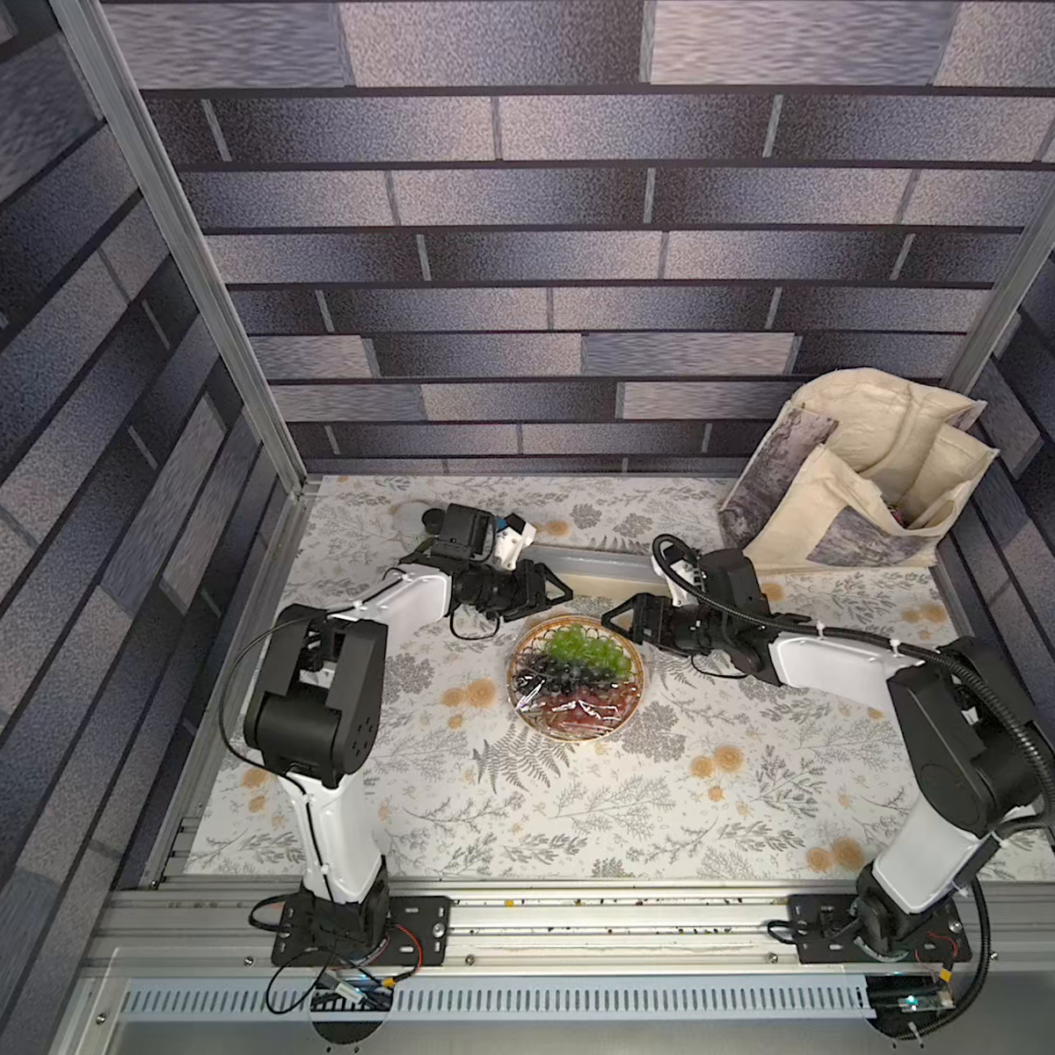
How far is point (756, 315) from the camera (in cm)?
102.6
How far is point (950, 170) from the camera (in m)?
0.858
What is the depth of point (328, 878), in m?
0.617
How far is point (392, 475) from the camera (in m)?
1.254
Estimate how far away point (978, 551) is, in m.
1.062
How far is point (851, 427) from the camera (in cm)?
105.1
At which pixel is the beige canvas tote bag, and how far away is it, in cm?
(861, 469), 109.1 cm
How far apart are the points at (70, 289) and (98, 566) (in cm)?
31.3
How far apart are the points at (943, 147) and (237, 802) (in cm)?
127.6
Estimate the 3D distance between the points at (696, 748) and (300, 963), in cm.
55.0
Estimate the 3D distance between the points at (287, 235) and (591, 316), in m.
0.459
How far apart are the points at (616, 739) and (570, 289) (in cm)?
68.1
